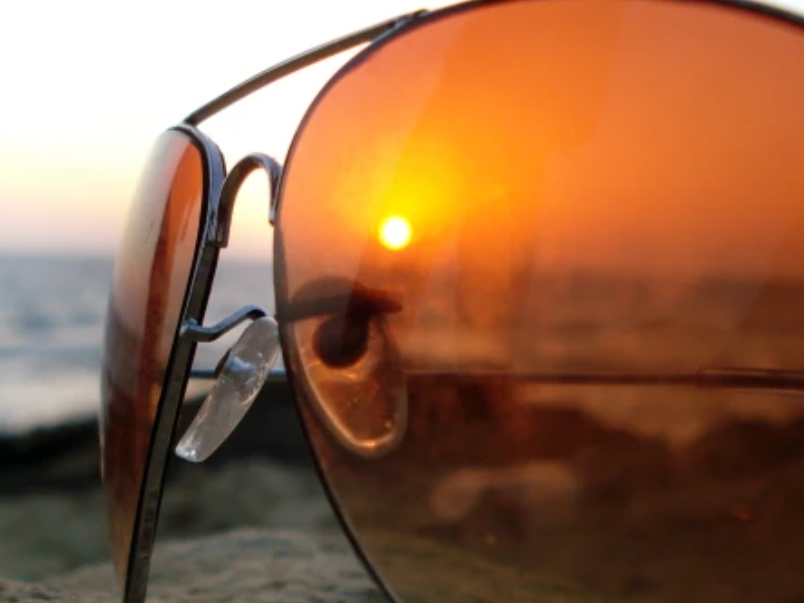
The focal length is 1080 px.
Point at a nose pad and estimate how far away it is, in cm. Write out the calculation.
Location: (232, 390)
Edges: (189, 460), (274, 321)
Size in pixels = sqrt((274 - 189)^2 + (460 - 321)^2) = 163 px
Real size ≈ 1.4 cm
Distance from the camera = focal length * real size / size in pixels = 1080 * 1.4 / 163 = 9.3 cm
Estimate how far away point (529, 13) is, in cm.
8.1
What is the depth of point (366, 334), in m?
0.082
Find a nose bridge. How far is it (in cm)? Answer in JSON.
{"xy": [232, 192], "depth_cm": 9.8}
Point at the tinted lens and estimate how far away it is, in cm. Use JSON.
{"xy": [636, 361], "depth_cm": 8.0}
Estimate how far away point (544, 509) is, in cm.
7.9
